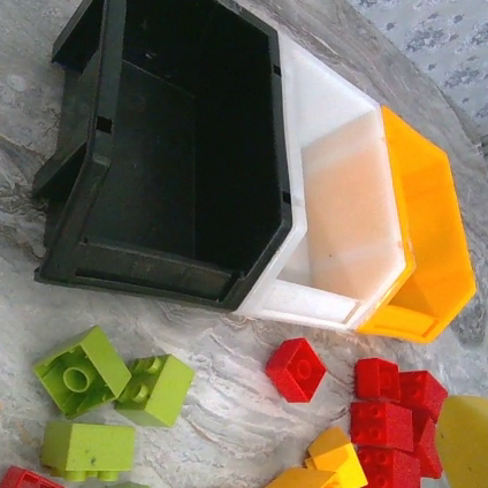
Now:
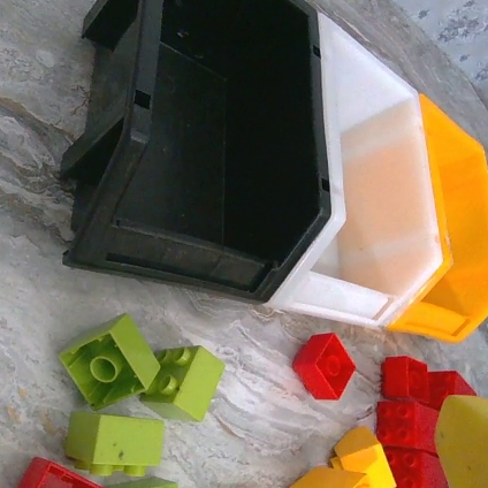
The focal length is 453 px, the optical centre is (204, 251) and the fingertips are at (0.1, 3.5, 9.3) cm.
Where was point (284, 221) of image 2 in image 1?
[249, 233]
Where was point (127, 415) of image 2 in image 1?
[101, 423]
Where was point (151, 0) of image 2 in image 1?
[112, 30]
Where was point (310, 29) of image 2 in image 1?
[270, 49]
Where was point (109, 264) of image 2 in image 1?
[79, 279]
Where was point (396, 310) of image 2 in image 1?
[364, 313]
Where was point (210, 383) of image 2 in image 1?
[180, 390]
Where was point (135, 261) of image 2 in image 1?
[104, 276]
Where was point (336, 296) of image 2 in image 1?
[304, 302]
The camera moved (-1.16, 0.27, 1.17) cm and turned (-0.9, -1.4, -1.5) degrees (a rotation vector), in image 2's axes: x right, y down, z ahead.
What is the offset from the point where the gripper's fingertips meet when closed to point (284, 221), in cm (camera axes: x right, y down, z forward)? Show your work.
Match in image 1: (249, 233)
Lens distortion: small
Without the rotation = (249, 233) rotated by (0.9, 1.4, 1.5) degrees = (261, 227)
Shift in x = 261 − 284 = -23 px
Pixels from centre = 261 − 204 = 57 px
Depth = (focal length × move right − pixels from centre × move ahead) / shift = (453 × (-1.16) − 57 × 1.17) / (-23) = (-525.48 − 66.69) / (-23) = -592.17 / (-23) = 25.7 cm
Right of the camera = (x − centre x) × depth / focal length = (284 − 204) × 25.7 / 453 = 4.5 cm
Down from the camera = (y − centre y) × depth / focal length = (221 − 251) × 25.7 / 453 = -1.7 cm
From the fingertips = (right, down, depth) − fingertips = (4.5, -1.7, 25.7) − (0.1, 3.5, 9.3) = (4.4, -5.2, 16.4) cm
Between the fingers? no
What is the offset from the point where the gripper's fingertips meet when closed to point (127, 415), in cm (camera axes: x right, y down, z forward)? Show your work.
Match in image 1: (101, 423)
Lens distortion: small
Without the rotation = (101, 423) rotated by (0.9, 1.4, 1.5) degrees = (109, 411)
Shift in x = 109 − 127 = -18 px
Pixels from centre = 109 − 204 = -95 px
Depth = (focal length × move right − pixels from centre × move ahead) / shift = (453 × (-1.16) − (-95) × 1.17) / (-18) = (-525.48 − (-111.15)) / (-18) = -414.33 / (-18) = 23.0 cm
Right of the camera = (x − centre x) × depth / focal length = (127 − 204) × 23.0 / 453 = -3.9 cm
Down from the camera = (y − centre y) × depth / focal length = (415 − 251) × 23.0 / 453 = 8.3 cm
From the fingertips = (right, down, depth) − fingertips = (-3.9, 8.3, 23.0) − (0.1, 3.5, 9.3) = (-4.0, 4.8, 13.7) cm
Between the fingers? no
